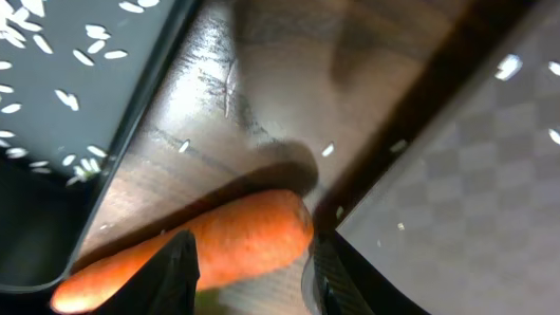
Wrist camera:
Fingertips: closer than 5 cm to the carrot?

Yes

